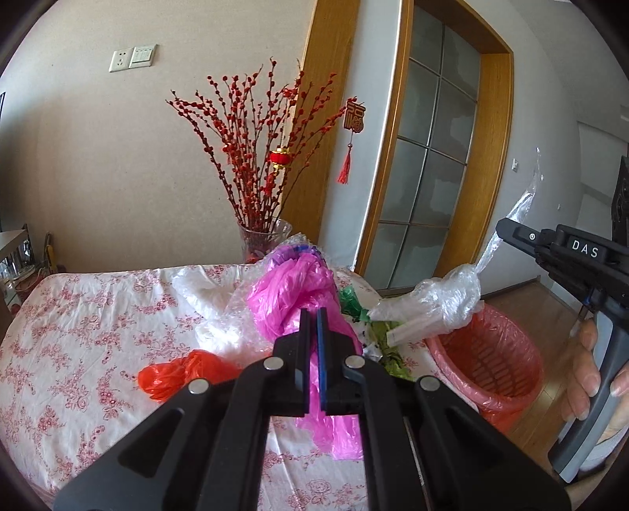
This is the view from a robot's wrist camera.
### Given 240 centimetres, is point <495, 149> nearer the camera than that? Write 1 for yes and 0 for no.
1

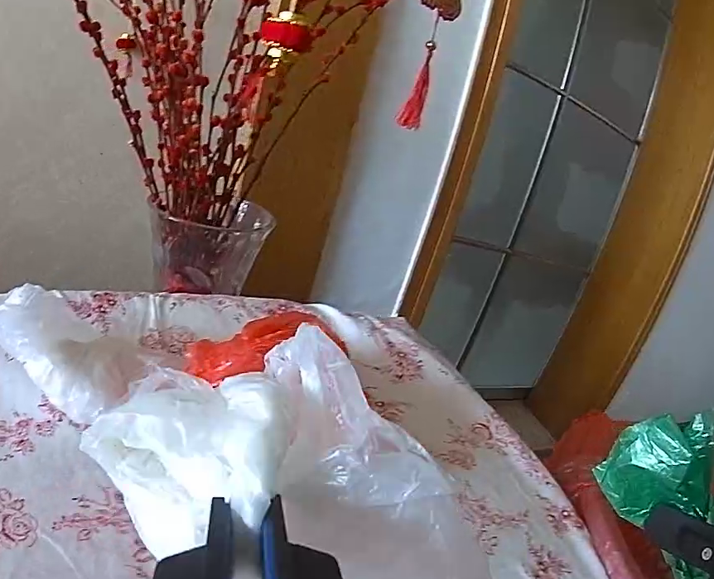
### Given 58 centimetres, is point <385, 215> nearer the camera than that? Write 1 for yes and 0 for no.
0

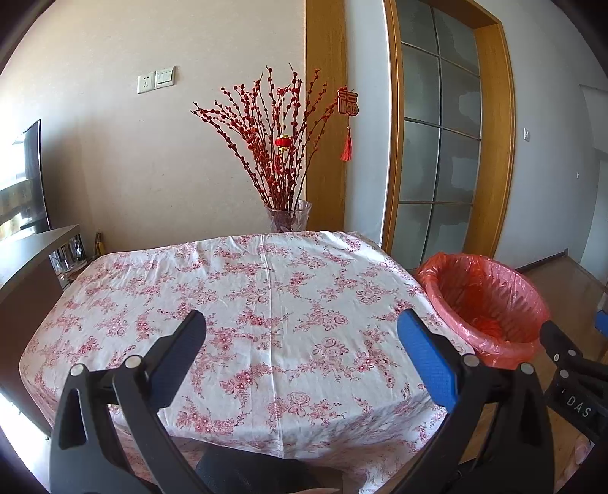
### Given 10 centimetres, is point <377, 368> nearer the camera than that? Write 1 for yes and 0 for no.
0

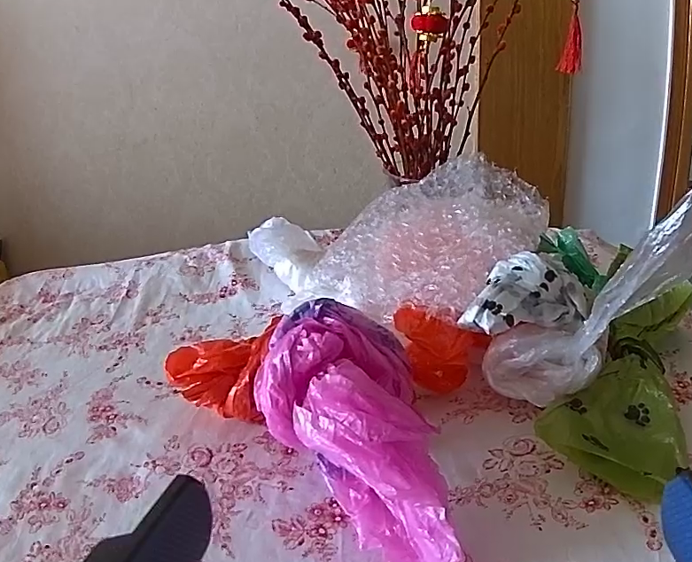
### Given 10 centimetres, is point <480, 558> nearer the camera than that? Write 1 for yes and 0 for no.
0

